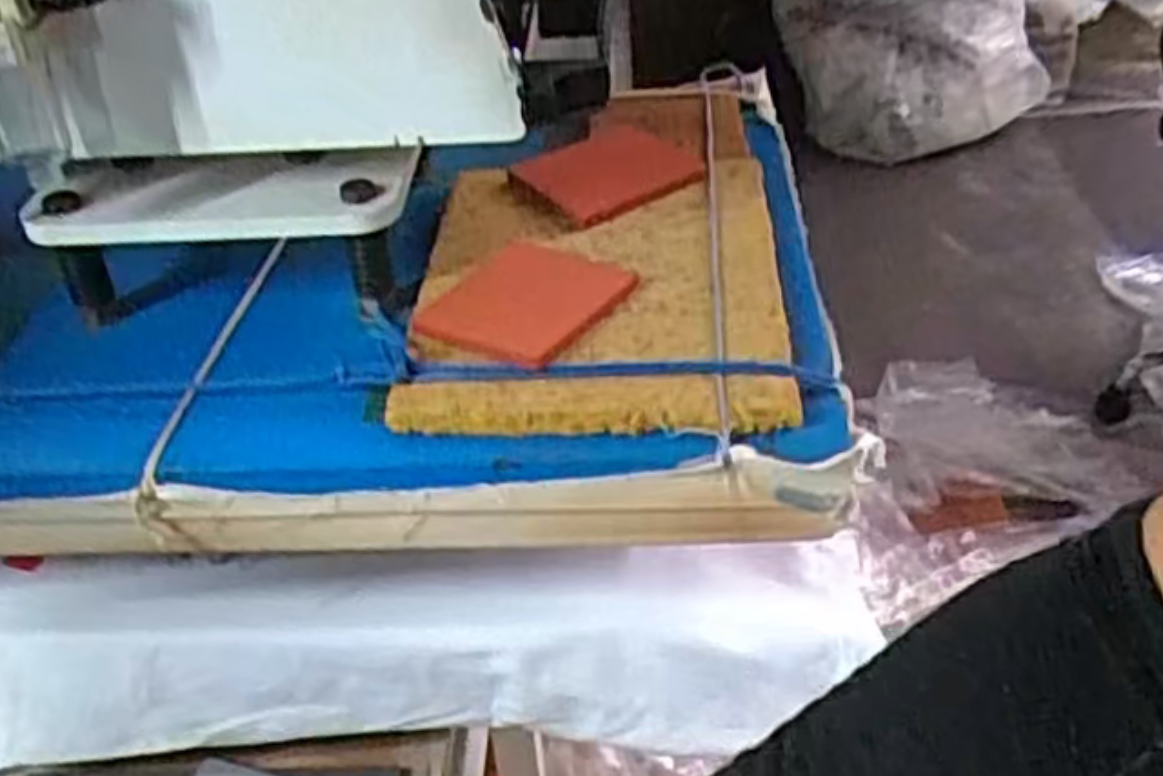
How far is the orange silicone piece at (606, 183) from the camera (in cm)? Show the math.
Opposite edges: (510, 178), (704, 165)
Actual size ≈ 11.2 cm
Size in pixels = √((704 − 510)² + (178 − 165)²) = 194 px
Focal length ≈ 1170 px
Distance = focal length × actual size ÷ size in pixels = 1170 × 11.2 ÷ 194 = 67.5 cm
